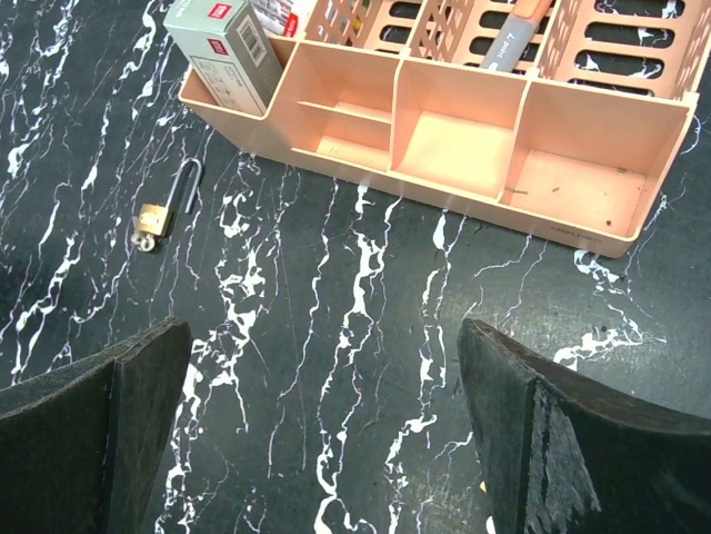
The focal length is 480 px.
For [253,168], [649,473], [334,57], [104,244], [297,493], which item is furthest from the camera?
[104,244]

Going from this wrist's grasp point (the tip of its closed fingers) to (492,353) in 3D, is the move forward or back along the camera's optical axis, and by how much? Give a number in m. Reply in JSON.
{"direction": "back", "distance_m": 0.034}

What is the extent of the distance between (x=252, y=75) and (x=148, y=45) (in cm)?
25.4

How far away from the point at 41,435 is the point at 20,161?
58.6cm

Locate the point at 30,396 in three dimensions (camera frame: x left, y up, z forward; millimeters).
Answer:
(58, -23, 84)

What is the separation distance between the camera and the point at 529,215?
307mm

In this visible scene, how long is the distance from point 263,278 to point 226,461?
0.149 metres

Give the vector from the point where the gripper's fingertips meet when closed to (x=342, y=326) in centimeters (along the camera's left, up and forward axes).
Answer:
(-0.1, -2.7, 22.4)

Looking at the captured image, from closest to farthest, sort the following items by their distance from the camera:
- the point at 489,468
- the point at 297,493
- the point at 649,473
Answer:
1. the point at 649,473
2. the point at 489,468
3. the point at 297,493

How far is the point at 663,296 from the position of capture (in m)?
0.309

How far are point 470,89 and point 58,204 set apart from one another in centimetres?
43.7

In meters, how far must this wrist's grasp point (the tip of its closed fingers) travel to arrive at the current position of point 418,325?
0.214

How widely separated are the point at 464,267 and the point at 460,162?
2.95 inches

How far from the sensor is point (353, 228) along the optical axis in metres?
0.388

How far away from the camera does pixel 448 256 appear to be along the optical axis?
35.9 centimetres

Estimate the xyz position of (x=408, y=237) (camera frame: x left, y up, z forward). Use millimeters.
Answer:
(-40, 23, 372)

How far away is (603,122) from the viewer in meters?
0.287

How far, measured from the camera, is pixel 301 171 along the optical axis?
0.416 m

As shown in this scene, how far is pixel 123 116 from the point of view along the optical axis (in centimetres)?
49.9

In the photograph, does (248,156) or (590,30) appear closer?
(590,30)

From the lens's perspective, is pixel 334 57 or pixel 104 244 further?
pixel 104 244

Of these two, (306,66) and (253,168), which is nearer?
(306,66)

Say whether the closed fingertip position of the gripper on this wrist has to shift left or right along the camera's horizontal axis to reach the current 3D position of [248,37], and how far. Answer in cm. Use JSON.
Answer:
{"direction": "left", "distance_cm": 6.1}

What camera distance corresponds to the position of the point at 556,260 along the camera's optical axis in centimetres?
33.5

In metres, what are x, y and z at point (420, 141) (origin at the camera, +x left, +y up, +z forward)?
(-0.048, 0.092, 0.356)

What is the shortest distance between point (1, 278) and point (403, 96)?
46.8 centimetres

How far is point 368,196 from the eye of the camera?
0.391 meters
